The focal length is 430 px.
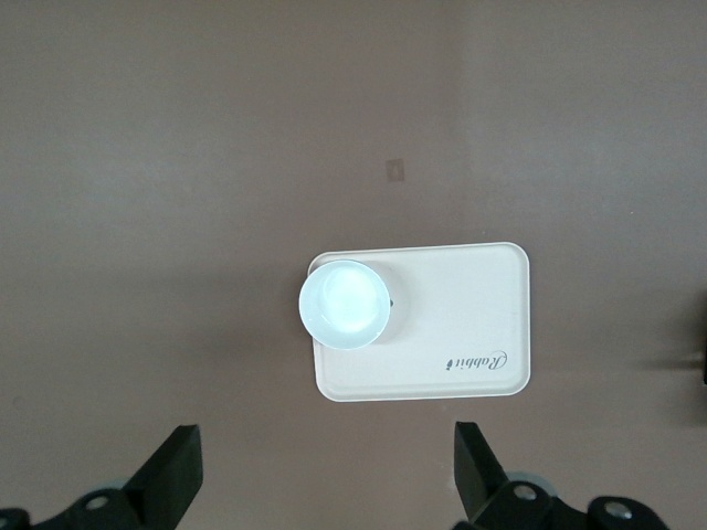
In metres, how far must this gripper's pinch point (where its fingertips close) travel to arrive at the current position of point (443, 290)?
0.46

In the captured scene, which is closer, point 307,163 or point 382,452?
point 307,163

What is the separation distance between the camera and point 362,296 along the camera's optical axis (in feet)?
1.93

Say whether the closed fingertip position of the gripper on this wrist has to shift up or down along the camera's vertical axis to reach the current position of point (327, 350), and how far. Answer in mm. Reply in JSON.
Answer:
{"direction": "down", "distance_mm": 55}

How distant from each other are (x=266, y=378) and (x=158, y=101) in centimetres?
42.2

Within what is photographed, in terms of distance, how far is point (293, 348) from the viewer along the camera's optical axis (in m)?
0.62

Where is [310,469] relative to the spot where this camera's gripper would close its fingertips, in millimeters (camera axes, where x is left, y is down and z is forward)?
(59, 242, 484)

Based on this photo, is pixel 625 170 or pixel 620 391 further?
pixel 620 391

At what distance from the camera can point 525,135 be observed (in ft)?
1.86

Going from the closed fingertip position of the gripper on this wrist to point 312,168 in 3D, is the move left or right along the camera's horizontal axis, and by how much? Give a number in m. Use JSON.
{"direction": "left", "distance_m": 0.051}

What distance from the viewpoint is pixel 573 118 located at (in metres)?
0.56

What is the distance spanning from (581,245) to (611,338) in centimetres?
13.9

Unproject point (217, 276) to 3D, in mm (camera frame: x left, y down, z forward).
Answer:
(202, 10, 618)

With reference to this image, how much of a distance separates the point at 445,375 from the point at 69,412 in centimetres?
58.1

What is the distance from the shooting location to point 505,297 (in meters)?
0.59

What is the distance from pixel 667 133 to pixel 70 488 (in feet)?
3.35

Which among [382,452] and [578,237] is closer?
[578,237]

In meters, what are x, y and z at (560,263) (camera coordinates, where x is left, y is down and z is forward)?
(-0.281, -0.009, 0.587)

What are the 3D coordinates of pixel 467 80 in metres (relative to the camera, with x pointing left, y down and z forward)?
(-0.147, -0.251, 0.563)

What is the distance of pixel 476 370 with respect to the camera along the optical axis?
0.61m

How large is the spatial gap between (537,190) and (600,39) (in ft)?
0.67

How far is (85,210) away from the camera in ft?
2.02

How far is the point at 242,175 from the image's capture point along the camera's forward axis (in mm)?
596

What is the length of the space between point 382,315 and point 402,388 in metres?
0.13

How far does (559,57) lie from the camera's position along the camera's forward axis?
1.814 ft
